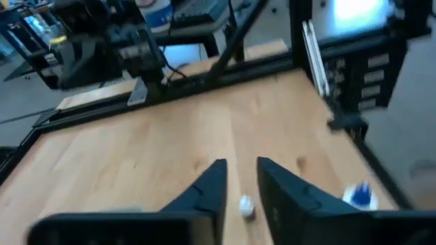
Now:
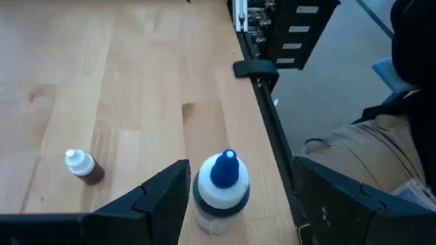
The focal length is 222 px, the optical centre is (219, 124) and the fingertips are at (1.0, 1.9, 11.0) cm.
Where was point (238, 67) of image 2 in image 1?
[333, 124]
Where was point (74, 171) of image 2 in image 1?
[244, 213]
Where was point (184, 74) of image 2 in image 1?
[290, 136]
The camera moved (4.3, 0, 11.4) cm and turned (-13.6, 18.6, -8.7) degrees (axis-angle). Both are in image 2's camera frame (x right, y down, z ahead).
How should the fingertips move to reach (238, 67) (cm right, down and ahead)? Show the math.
Match in image 1: (333, 124)
Lens distortion: small
With the camera's turn undone = (333, 124) rotated by (13.6, -18.6, 8.7) degrees = (256, 84)
Shift in x = 256 − 238 = 18 px
Pixels from centre = 256 − 219 = 37 px
Depth = (focal length × move right − pixels from centre × move ahead) / shift = (222 × 4.3 − 37 × 11.4) / 18 = (954.6 − 421.8) / 18 = 532.8 / 18 = 29.6 cm
Right of the camera = (x − centre x) × depth / focal length = (238 − 219) × 29.6 / 222 = 2.5 cm
Down from the camera = (y − centre y) × depth / focal length = (67 − 124) × 29.6 / 222 = -7.6 cm
From the fingertips = (right, down, depth) − fingertips = (2.5, -7.6, 29.6) − (1.0, 1.9, 11.0) = (1.5, -9.5, 18.6) cm
Would closing now pinch that exact spot? no
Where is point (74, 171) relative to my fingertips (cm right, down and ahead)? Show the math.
Match in image 1: (244, 213)
Lens distortion: small
With the camera's turn undone = (244, 213) rotated by (13.6, -18.6, 8.7) degrees = (162, 155)
Shift in x = 162 − 74 = 88 px
Pixels from centre = 162 − 219 = -57 px
Depth = (focal length × move right − pixels from centre × move ahead) / shift = (222 × 4.3 − (-57) × 11.4) / 88 = (954.6 − (-649.8)) / 88 = 1604.4 / 88 = 18.2 cm
Right of the camera ≈ -12.1 cm
Down from the camera ≈ 3.9 cm
From the fingertips = (right, down, depth) − fingertips = (-12.1, 3.9, 18.2) − (1.0, 1.9, 11.0) = (-13.1, 2.0, 7.2) cm
Would closing now pinch that exact spot? no
